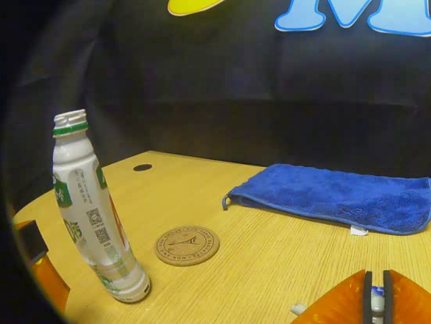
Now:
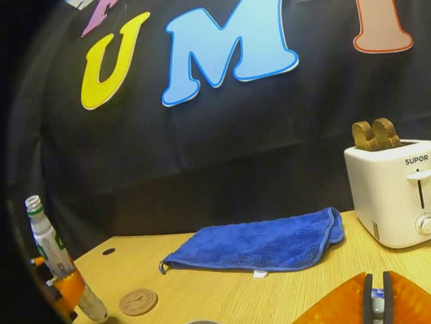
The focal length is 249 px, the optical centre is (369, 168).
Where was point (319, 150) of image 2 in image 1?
[425, 119]
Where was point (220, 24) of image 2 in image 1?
out of view
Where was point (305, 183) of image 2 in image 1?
[401, 147]
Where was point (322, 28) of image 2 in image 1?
out of view
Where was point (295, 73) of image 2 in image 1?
[430, 41]
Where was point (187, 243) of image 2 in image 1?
[258, 178]
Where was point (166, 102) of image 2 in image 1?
[279, 26]
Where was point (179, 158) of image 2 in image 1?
[274, 87]
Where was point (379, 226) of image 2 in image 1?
out of view
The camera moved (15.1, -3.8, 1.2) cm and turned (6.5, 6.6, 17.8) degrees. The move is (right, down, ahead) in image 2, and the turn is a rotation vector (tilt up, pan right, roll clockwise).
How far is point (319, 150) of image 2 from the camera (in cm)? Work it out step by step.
Same point in image 1: (425, 119)
Lens distortion: too large to triangulate
Depth by eye ~ 56.7 cm
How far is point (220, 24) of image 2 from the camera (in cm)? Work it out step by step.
Same point in image 1: out of view, so can't triangulate
Depth by eye ~ 44.3 cm
